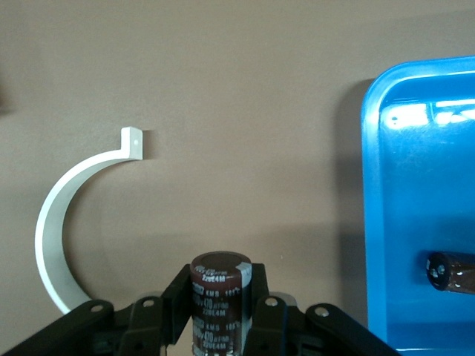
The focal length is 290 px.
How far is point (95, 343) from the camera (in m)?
0.102
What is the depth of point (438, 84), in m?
0.210
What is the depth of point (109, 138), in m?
0.251
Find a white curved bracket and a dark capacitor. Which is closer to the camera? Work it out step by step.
White curved bracket: at (55, 222), depth ≈ 24.9 cm
Dark capacitor: at (452, 272), depth ≈ 21.8 cm
Depths: 21.8 < 24.9
Answer: dark capacitor
